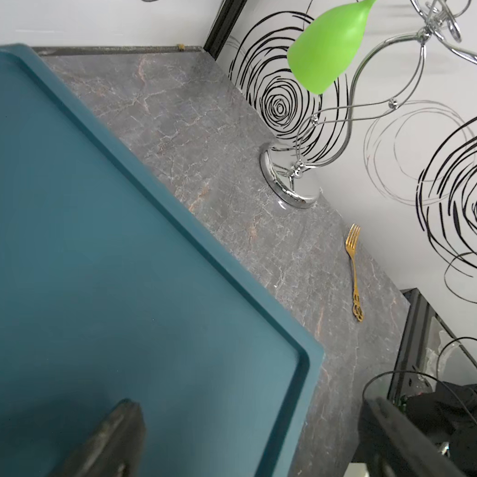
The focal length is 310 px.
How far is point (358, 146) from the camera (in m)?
0.679
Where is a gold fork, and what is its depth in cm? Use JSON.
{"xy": [356, 229], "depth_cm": 65.7}
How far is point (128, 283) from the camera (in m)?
0.121
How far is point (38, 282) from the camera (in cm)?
10.3
